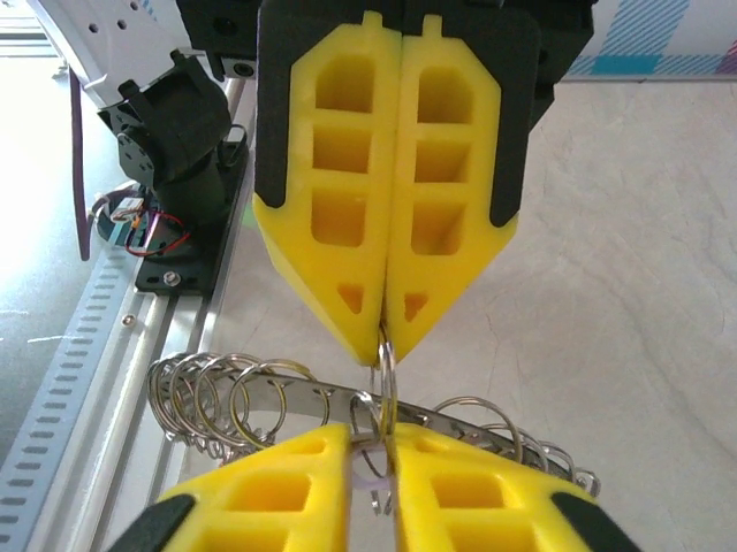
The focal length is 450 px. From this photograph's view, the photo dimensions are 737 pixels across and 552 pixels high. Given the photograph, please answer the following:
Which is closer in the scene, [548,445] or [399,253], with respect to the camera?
[399,253]

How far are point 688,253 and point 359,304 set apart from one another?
1.452 ft

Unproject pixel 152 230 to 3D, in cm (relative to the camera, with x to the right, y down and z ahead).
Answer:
(-19.9, -4.4, 42.5)

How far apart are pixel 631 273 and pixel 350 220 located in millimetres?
396

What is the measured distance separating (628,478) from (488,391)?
4.17 inches

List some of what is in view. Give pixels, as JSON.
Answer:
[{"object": "pale scrap", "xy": [369, 481]}]

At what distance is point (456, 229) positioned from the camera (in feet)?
0.29

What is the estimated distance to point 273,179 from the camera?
0.08 metres

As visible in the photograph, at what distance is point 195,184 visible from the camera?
0.39m

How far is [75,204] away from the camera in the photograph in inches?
12.84

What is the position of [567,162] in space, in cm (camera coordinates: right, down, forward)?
(22.0, -12.4, 48.4)

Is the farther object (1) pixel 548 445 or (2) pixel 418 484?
(1) pixel 548 445

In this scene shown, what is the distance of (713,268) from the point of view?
40.2 centimetres

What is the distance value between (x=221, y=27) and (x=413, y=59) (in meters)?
0.05

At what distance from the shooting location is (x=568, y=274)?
40.2 centimetres

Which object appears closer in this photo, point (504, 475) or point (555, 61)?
point (504, 475)

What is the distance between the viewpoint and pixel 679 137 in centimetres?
50.5

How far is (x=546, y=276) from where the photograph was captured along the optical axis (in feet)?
1.32
